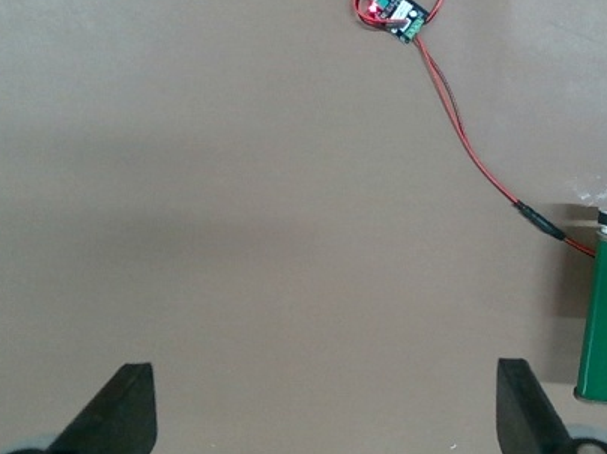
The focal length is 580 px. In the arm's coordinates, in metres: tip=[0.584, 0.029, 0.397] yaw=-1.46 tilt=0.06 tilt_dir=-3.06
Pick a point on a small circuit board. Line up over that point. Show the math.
Small circuit board: at (393, 6)
Where the gripper would land: (356, 157)
Offset right in the image ≈ 0.038 m
Offset up in the image ≈ 0.142 m
Image right, in the arm's axes = (cos(yaw), sin(yaw)) = (cos(-1.46), sin(-1.46)) = (0.111, -0.994)
Image up, in the arm's axes = (-sin(yaw), cos(yaw)) = (0.994, 0.111)
Move = offset right * image right + offset up * image up = 0.038 * (0.111, -0.994) + 0.142 * (0.994, 0.111) = (0.145, -0.022) m
New position = tip + move = (0.584, 0.029) + (0.145, -0.022) = (0.729, 0.007) m
Distance to move = sqrt(0.145^2 + (-0.022)^2) = 0.147 m
Lined up before the move (within 0.02 m)? 0.147 >= 0.02, so no
